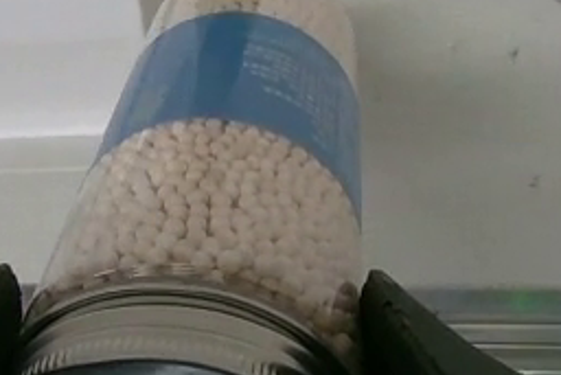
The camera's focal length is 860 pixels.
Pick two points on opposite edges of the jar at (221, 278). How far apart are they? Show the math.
True size ≈ 5.1 cm
Edges: (44, 278), (360, 278)
Size in pixels = 360 - 44 = 316 px
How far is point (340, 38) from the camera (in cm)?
20.8
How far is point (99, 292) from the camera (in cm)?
12.2
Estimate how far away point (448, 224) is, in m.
0.367
